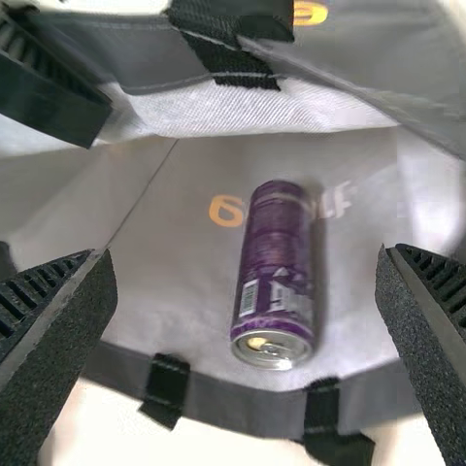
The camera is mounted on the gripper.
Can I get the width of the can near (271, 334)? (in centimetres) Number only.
6
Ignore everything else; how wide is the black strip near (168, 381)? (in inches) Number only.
1
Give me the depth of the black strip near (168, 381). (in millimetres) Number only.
257
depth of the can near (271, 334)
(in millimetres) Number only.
263
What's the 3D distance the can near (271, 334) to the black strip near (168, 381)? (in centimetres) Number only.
8
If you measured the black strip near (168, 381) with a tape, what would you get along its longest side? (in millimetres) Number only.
43
